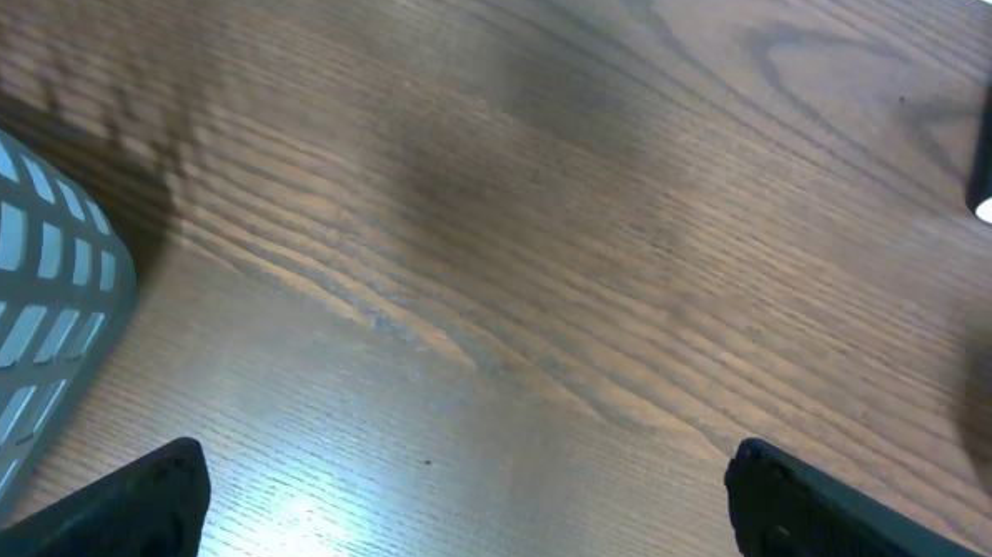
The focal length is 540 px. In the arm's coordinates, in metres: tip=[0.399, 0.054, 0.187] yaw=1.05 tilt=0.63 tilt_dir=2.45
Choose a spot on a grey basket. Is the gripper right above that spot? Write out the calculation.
Grey basket: at (32, 288)
Spot straight below the gripper: (416, 403)
Offset right in the image ≈ -0.137 m
Offset up in the image ≈ 0.044 m
Image right, in the arm's axes = (cos(yaw), sin(yaw)) = (cos(1.05), sin(1.05)) = (0.498, 0.867)
Image up, in the arm's axes = (-sin(yaw), cos(yaw)) = (-0.867, 0.498)
Move = offset right × image right + offset up × image up = -0.137 × (0.498, 0.867) + 0.044 × (-0.867, 0.498) = (-0.106, -0.097) m
Goal = tip + move = (0.399, 0.054) + (-0.106, -0.097) = (0.293, -0.043) m
Distance to move = √((-0.106)² + (-0.097)²) = 0.144 m
Lined up (within 0.02 m)? 0.144 ≥ 0.02, so no
